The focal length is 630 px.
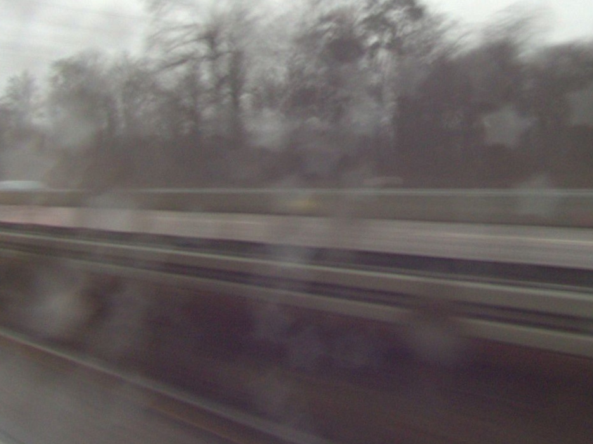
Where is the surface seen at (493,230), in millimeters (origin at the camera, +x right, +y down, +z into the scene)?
(1180, 48, 3753)

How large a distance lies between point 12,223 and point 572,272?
8193 millimetres

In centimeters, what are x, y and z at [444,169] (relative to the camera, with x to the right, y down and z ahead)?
(93, -32, 391)

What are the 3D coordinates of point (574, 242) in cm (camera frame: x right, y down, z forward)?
(156, 11, 350)

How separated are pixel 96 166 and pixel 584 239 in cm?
5536

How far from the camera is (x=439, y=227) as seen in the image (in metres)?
4.14

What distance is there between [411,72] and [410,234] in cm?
5341

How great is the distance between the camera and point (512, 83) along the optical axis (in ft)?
116

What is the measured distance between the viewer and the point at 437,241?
4247 mm

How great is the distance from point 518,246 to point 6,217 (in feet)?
24.1

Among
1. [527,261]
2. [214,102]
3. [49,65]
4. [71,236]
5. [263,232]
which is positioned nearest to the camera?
[527,261]

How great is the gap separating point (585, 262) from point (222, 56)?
49.0m

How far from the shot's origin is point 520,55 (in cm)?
3725

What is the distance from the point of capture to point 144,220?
20.9 ft

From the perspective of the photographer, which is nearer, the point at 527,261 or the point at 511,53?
the point at 527,261

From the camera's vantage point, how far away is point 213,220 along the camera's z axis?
543 centimetres

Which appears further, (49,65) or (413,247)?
(49,65)

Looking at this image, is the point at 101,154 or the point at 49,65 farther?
the point at 49,65

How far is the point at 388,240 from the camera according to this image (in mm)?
4247

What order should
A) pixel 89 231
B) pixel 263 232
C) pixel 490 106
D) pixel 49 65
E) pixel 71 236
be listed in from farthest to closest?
pixel 49 65
pixel 490 106
pixel 71 236
pixel 89 231
pixel 263 232

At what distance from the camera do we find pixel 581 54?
129ft

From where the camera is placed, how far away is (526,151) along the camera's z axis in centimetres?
362

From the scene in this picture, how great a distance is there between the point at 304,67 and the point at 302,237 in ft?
151
